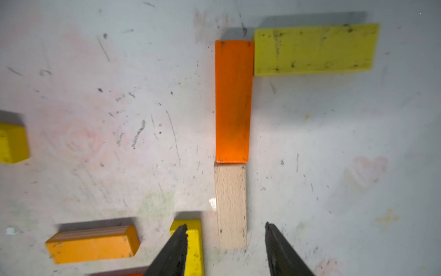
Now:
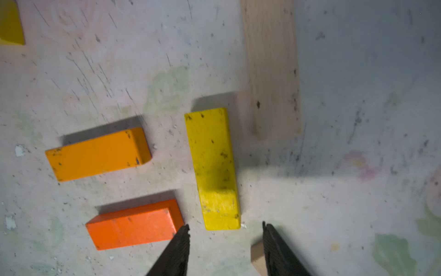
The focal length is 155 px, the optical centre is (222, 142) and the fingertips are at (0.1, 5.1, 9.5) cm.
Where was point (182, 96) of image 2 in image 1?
[168, 209]
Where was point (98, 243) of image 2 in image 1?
out of view
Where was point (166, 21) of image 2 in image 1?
[160, 164]
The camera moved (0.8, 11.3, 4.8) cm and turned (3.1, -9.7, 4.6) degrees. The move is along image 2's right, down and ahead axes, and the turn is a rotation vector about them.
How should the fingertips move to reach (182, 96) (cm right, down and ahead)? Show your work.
Same point in image 1: (168, 209)
Lens distortion: small
Corrected for the turn = (168, 209) rotated by (-3.1, 9.7, -4.6) degrees = (201, 219)
Parallax in y = 219 - 96 = 123 px
Pixels from centre = 219 - 142 = 77 px
Depth = (focal length * move down - pixels from centre * move ahead) / parallax = (155 * 11.3 - 77 * 4.8) / 123 = (1751.5 - 369.6) / 123 = 1381.9 / 123 = 11.2 cm
Right of the camera ≈ -2.9 cm
Down from the camera ≈ -3.1 cm
From the fingertips = (right, down, depth) - fingertips = (-2.9, -3.1, 11.2) - (0.1, 5.1, 9.5) = (-3.0, -8.2, 1.7) cm
Between the fingers? no
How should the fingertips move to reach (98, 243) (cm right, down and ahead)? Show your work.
Same point in image 1: out of view, so can't triangulate
Depth ≈ 15.0 cm
Right of the camera ≈ -12.1 cm
Down from the camera ≈ 9.0 cm
From the fingertips = (right, down, depth) - fingertips = (-12.1, 9.0, 15.0) - (0.1, 5.1, 9.5) = (-12.2, 3.9, 5.5) cm
Between the fingers? no
